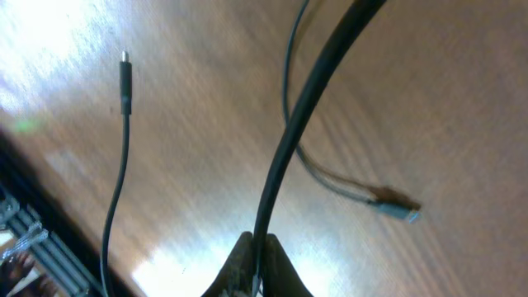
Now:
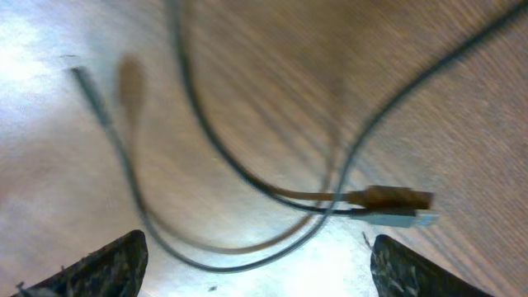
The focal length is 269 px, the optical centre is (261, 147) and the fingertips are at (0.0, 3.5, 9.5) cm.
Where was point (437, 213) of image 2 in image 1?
[420, 215]
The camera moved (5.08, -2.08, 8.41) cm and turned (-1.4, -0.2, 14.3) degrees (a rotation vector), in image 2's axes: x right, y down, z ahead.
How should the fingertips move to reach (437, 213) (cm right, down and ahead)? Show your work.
Match in image 1: (420, 215)
Lens distortion: small
Without the rotation = (420, 215) rotated by (1.4, 0.2, -14.3) degrees = (432, 167)
Parallax in y = 167 − 213 = -46 px
Pixels from centre = 167 − 147 = 20 px
Depth = (focal length × move down − pixels from centre × move ahead) / parallax = (269 × (-2.08) − 20 × 8.41) / (-46) = (-559.52 − 168.2) / (-46) = -727.72 / (-46) = 15.8 cm
Right of the camera ≈ 10.5 cm
Down from the camera ≈ 3.9 cm
From the fingertips = (right, down, depth) − fingertips = (10.5, 3.9, 15.8) − (0.0, 3.5, 9.5) = (10.5, 0.4, 6.3) cm
Between the fingers? no
